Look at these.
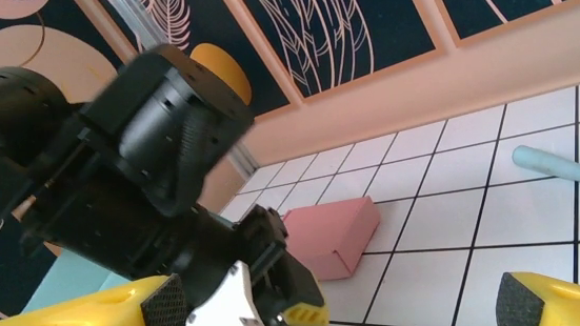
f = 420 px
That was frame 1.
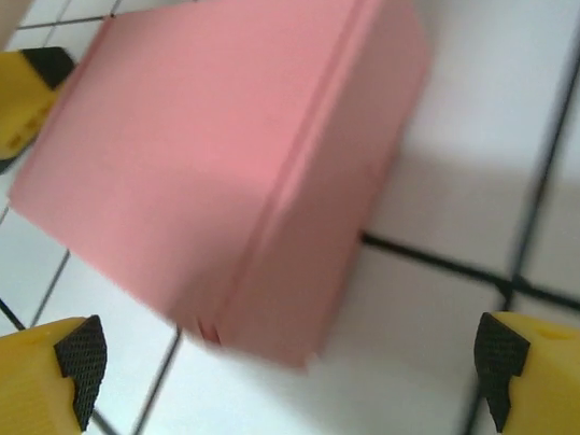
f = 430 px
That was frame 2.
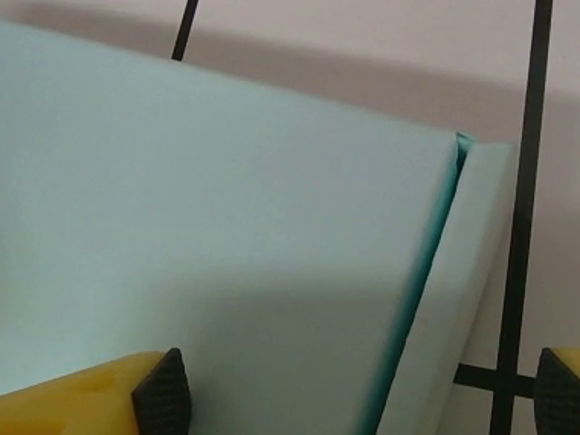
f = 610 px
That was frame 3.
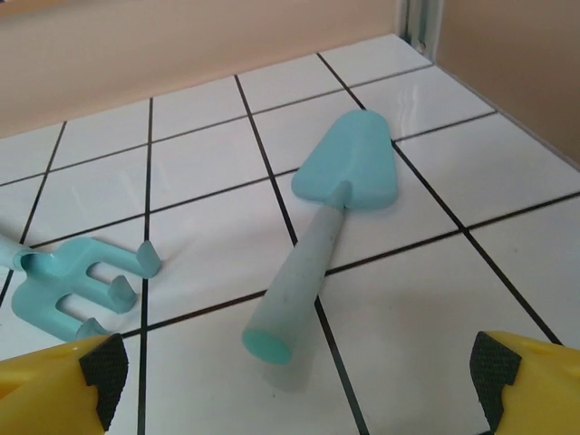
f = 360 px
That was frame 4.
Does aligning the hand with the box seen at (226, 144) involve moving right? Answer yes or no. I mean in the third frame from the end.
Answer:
no
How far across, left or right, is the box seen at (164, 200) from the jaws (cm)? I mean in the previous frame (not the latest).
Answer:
left by 3.5 centimetres
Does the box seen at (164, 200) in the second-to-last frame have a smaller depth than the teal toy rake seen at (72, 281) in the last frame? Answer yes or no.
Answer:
yes
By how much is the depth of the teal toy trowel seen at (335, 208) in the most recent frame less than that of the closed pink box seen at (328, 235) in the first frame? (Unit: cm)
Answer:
29.5 centimetres
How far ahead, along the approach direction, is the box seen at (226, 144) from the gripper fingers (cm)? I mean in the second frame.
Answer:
~4.2 centimetres
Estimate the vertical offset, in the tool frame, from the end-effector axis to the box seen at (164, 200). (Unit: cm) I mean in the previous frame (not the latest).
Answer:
up by 1.8 centimetres
